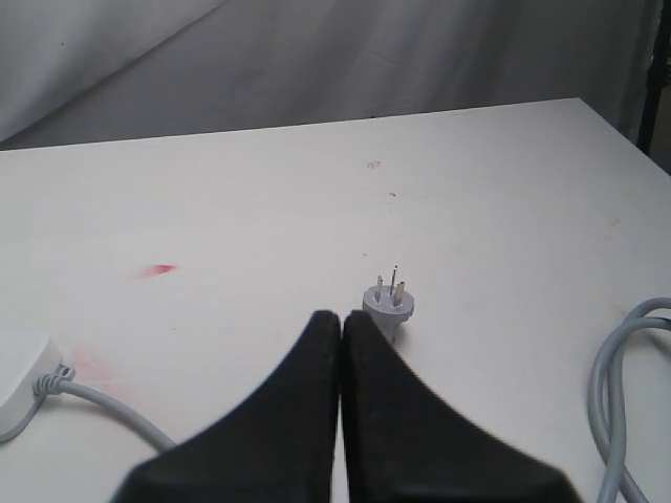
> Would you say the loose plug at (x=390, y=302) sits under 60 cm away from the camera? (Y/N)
Y
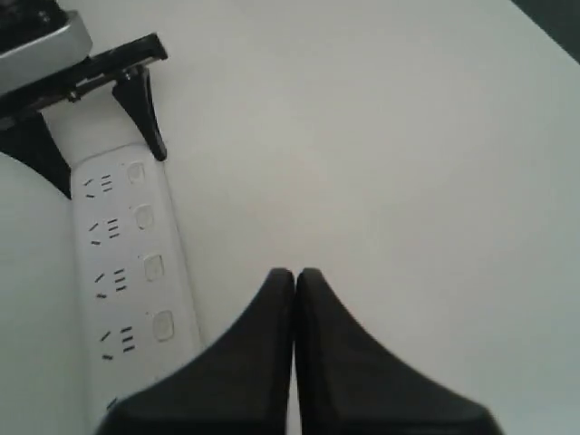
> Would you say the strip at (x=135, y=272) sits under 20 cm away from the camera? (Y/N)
N
